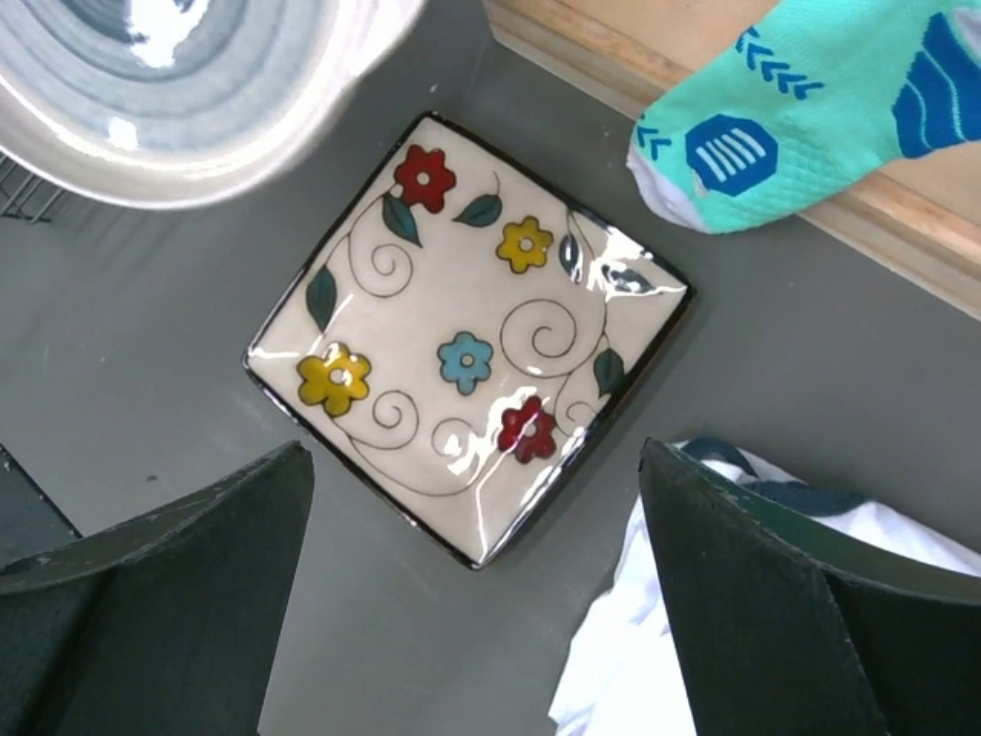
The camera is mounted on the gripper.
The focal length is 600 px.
Q1. Which horizontal direction in the frame leads the teal sock located at (836, 88) to the white cloth located at (621, 686)?
A1. Left.

Q2. Would carrying the square floral plate located at (462, 336) to the teal sock located at (836, 88) move it farther from the camera or closer to the camera?
A2. Closer.

Q3. Where is the white cloth located at (621, 686) relative to the square floral plate located at (462, 336) in the image, left or right?
A3. Right.

Q4. On screen, is the white cloth located at (621, 686) positioned down or up compared with the teal sock located at (836, 88)?
A4. Down.

Q5. Is the square floral plate located at (462, 336) more than 13 inches wide? Write 1 for yes and 0 for no.
A5. 0

Q6. Which way in the image, up or down, should the robot move the square floral plate located at (462, 336) to put it at the white cloth located at (621, 686)?
A6. Down.

